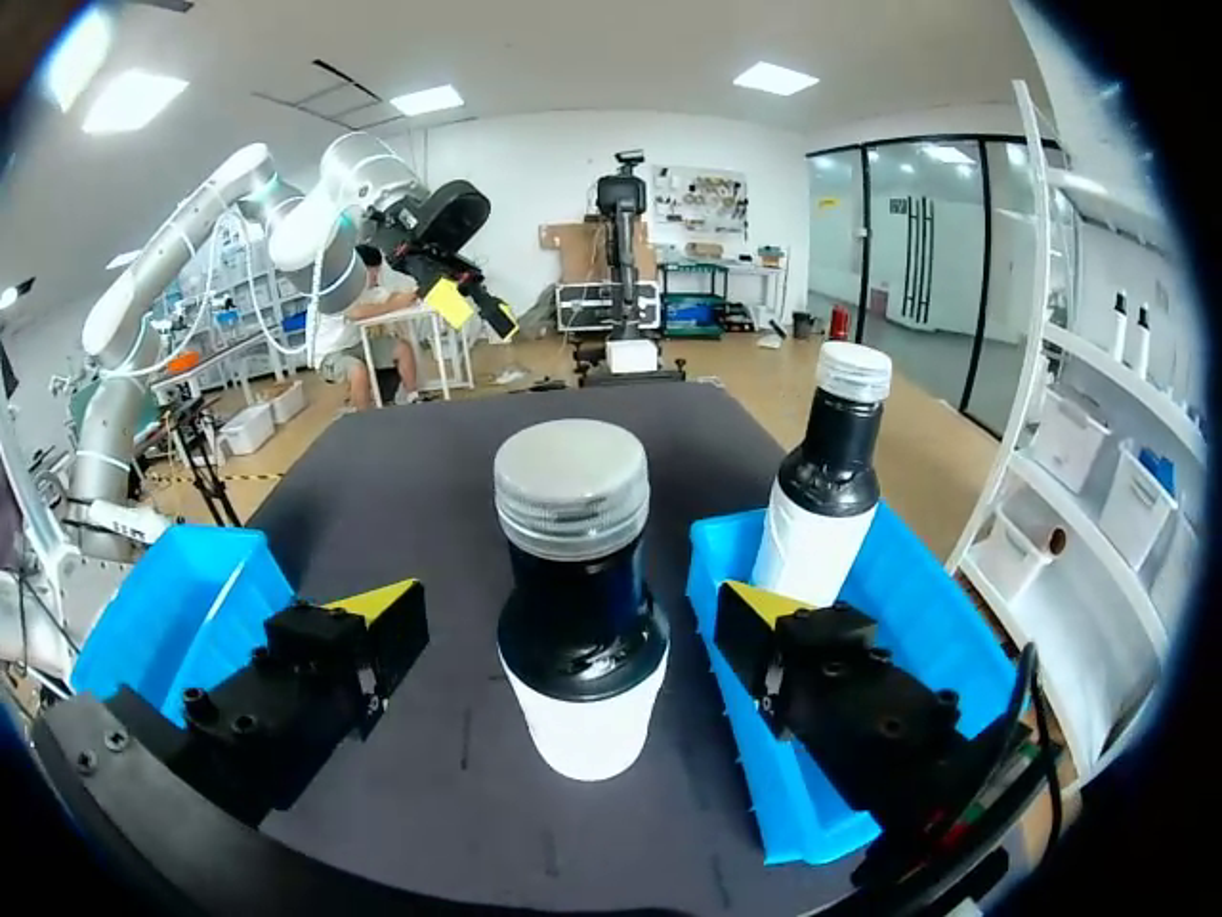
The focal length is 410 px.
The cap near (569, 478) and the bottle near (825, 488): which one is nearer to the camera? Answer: The cap is the nearer one.
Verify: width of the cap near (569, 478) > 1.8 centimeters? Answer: yes
